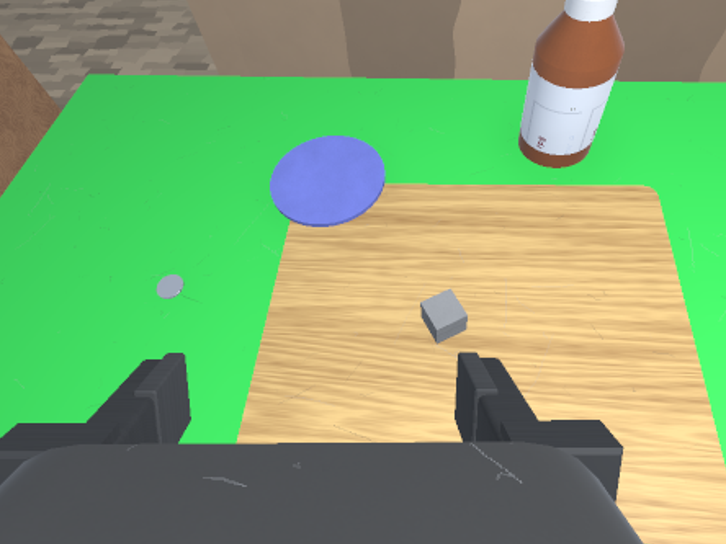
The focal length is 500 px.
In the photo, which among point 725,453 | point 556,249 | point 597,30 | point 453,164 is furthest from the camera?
point 453,164

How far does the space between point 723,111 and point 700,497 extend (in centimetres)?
30.8

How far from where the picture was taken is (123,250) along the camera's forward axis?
16.19 inches

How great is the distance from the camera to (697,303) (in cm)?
32.7

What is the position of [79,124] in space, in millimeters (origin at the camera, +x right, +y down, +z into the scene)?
(-291, -151, 505)

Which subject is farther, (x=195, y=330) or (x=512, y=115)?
(x=512, y=115)

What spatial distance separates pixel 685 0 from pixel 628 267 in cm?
47.6

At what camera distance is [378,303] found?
354 mm

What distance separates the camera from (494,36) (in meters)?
0.695

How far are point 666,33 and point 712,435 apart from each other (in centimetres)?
58.0

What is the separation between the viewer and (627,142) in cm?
40.2

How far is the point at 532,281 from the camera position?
348mm

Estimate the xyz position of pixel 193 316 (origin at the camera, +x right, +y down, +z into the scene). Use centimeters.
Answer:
(-12.5, 3.3, 37.0)

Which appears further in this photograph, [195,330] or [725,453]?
[195,330]

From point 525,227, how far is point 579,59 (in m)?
0.118

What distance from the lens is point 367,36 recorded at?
28.79 inches

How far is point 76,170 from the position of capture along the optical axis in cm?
47.0

